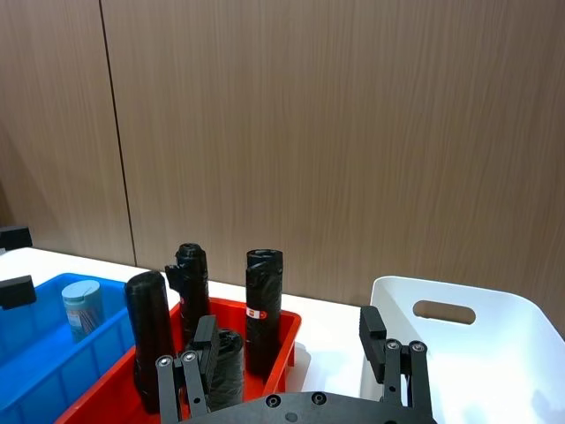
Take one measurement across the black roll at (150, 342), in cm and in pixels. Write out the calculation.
Physical size ≈ 3.6 cm
Opposite edges: (136, 344), (171, 340)
Size in pixels = sqrt((171 - 136)^2 + (344 - 340)^2) = 35 px
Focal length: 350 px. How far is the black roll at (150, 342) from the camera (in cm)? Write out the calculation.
Depth = focal length * physical size / size in pixels = 350 * 3.6 / 35 = 36.0 cm
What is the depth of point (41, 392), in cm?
35.9
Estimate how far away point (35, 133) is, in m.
0.714
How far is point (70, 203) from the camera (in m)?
0.745
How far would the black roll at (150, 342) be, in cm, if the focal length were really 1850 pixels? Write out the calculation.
Depth = focal length * physical size / size in pixels = 1850 * 3.6 / 35 = 190.3 cm
